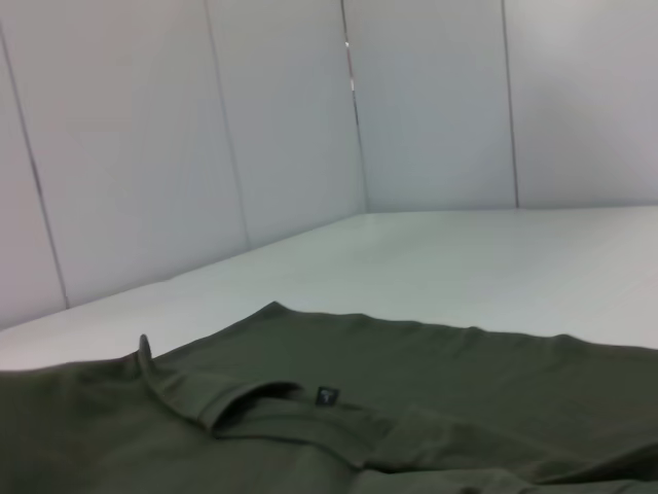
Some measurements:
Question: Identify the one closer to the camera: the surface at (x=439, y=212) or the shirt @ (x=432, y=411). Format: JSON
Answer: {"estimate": "shirt @ (x=432, y=411)"}

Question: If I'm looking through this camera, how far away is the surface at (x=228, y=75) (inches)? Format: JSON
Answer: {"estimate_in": 47.6}

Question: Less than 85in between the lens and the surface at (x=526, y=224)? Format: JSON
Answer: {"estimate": true}

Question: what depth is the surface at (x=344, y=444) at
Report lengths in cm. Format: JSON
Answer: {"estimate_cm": 41.2}

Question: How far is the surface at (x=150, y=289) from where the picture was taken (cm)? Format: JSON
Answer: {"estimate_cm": 101.0}

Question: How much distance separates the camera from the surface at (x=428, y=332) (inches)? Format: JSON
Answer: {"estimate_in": 24.2}

